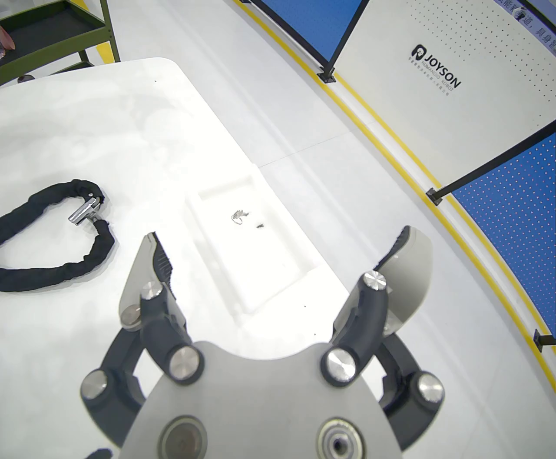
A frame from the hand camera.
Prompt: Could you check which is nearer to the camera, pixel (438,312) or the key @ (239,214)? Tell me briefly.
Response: For pixel (438,312) versus the key @ (239,214), closer to the camera is the key @ (239,214).

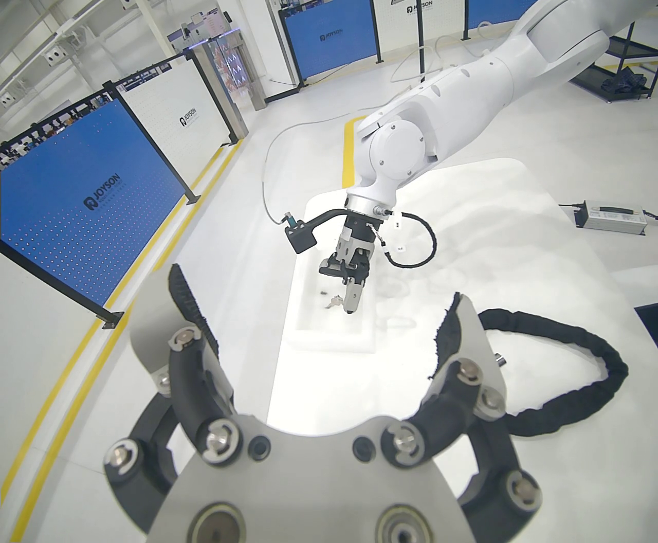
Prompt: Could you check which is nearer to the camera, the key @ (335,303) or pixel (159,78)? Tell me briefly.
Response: For the key @ (335,303) versus pixel (159,78), closer to the camera is the key @ (335,303).

